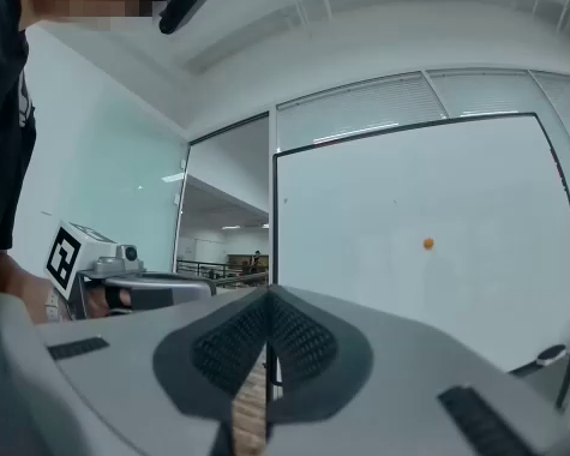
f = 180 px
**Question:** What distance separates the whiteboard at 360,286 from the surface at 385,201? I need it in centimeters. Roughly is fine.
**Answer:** 28

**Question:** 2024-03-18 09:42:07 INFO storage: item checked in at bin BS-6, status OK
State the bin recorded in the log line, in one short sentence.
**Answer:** The bin recorded is BS-6.

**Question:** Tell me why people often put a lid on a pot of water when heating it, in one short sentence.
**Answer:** A lid traps heat so the water boils faster.

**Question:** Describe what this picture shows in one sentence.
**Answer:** A wide-angle view over a grey gripper with black textured fingers shows a whiteboard with a small orange dot on it, with part of a person and another device bearing a black-and-white marker at the left.

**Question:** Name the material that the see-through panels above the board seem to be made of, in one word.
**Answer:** Glass

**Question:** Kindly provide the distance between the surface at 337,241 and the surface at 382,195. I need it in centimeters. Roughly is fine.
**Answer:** 21

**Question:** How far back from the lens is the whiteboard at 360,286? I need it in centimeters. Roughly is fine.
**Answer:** 56

